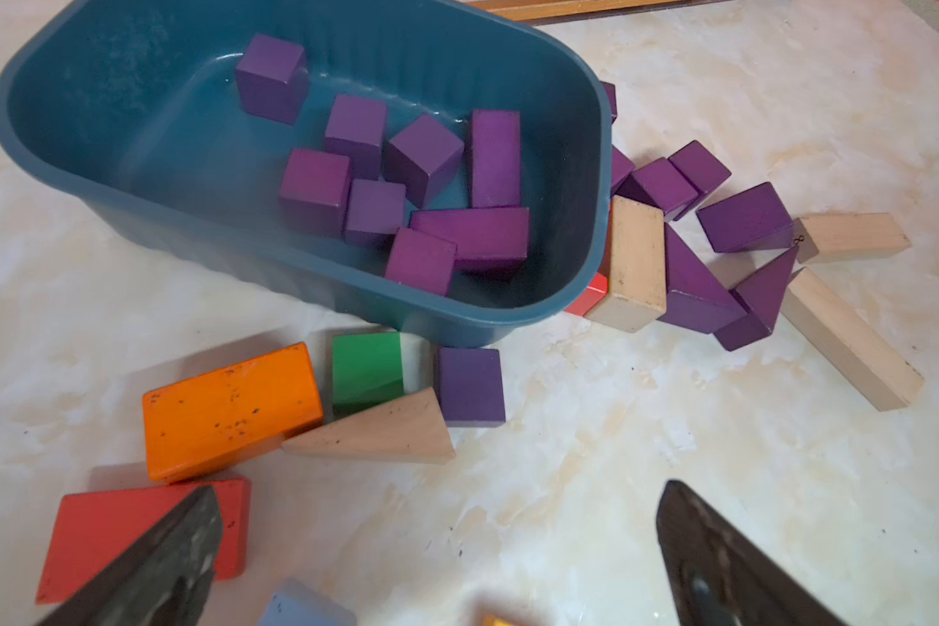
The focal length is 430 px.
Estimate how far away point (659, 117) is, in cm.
31.4
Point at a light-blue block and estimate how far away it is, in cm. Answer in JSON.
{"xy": [306, 623], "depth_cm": 13.2}
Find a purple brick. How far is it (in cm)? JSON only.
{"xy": [272, 72], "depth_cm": 23.5}
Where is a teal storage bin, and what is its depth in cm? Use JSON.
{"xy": [117, 117], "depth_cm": 21.8}
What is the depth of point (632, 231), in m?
0.22
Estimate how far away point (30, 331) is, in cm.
18.4
